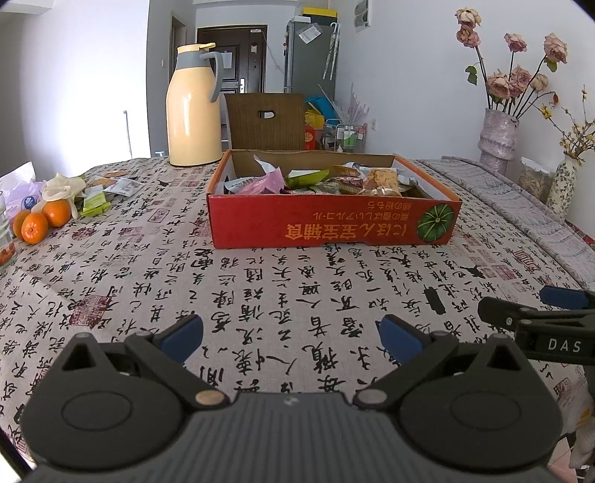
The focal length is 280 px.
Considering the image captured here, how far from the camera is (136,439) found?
0.040 m

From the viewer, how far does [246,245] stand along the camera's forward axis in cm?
32.4

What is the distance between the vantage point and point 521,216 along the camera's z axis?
0.482 metres

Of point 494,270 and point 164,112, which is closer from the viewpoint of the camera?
point 494,270

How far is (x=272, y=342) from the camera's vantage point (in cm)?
21.5

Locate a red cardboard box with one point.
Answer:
[335,223]

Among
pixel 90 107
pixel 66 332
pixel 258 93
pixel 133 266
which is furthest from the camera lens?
pixel 90 107

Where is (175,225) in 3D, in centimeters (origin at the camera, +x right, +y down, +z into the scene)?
(-16.6, -3.3, 36.8)

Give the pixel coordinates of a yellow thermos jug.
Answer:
(193, 112)

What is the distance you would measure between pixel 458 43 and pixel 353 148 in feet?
4.441

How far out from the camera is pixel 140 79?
203.6cm

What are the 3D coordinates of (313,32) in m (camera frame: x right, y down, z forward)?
(0.229, -2.391, 2.377)

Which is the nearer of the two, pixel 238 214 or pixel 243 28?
pixel 238 214

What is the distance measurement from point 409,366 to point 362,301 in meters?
0.191

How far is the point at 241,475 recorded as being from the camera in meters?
0.036

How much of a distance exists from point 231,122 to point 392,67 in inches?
46.41

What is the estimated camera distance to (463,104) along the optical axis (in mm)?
925

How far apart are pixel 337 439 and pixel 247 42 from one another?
5094 mm

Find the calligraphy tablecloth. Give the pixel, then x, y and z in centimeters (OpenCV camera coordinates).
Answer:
(260, 282), at (-3.2, 3.4, 27.7)

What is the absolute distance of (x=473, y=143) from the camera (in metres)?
0.914
